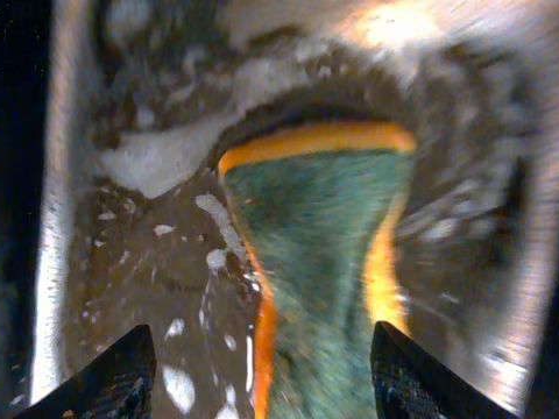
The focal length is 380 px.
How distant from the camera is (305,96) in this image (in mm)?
126

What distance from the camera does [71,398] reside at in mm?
60

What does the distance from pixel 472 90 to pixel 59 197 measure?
14.8 cm

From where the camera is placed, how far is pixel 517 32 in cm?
12.0

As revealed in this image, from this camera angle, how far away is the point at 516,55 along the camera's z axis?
12.1cm

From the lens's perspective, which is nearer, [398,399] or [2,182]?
[398,399]

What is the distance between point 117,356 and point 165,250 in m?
0.07

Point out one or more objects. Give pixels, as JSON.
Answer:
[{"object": "sponge", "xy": [323, 233]}]

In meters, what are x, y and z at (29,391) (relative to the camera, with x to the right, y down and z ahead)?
(-0.098, 0.072, 0.143)

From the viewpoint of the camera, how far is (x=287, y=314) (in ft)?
0.40

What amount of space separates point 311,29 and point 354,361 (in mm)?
105

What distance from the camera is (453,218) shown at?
0.13 meters

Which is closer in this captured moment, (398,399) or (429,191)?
(398,399)

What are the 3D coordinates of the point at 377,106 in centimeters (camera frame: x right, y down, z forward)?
(3.2, -3.4, 12.6)

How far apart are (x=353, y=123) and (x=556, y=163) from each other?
0.07m

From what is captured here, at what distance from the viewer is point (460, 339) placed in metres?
0.14

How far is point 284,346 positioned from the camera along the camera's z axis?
0.12 m
